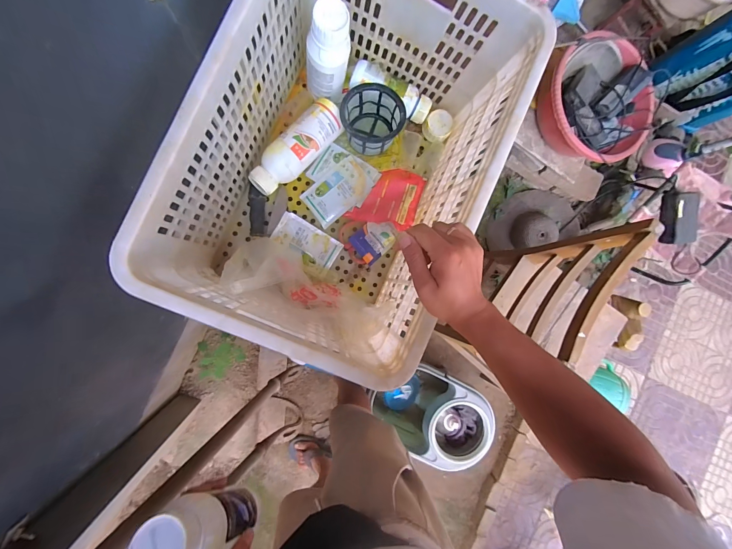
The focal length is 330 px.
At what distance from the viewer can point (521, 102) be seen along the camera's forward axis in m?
0.416

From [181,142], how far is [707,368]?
2454 millimetres

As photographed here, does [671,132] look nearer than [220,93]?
No

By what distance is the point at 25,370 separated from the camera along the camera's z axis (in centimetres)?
40.4

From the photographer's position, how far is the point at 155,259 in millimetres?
398

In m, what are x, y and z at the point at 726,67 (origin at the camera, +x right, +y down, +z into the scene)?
(1.398, -0.803, 1.270)

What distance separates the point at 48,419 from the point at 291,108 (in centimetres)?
63.2

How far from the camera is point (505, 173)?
1.442 meters

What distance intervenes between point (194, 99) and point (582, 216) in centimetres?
165.5

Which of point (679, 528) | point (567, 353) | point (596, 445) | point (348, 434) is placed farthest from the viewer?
point (348, 434)

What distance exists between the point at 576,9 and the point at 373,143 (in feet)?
4.853

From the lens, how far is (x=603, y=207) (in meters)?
1.508

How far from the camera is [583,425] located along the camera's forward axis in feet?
1.072

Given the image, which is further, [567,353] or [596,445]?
[567,353]

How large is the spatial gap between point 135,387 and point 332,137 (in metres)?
0.715

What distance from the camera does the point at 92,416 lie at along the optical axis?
1.988 ft

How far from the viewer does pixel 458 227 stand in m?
0.389

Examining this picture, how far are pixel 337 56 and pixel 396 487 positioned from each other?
691 millimetres

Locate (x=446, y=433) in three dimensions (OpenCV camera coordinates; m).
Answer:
(0.298, 0.589, 1.209)

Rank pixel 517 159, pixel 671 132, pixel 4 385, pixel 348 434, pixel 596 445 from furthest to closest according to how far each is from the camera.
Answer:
1. pixel 671 132
2. pixel 517 159
3. pixel 348 434
4. pixel 4 385
5. pixel 596 445

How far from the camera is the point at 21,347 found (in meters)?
0.383

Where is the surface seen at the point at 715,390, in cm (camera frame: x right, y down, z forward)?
(179.5, 59.8, 168.1)
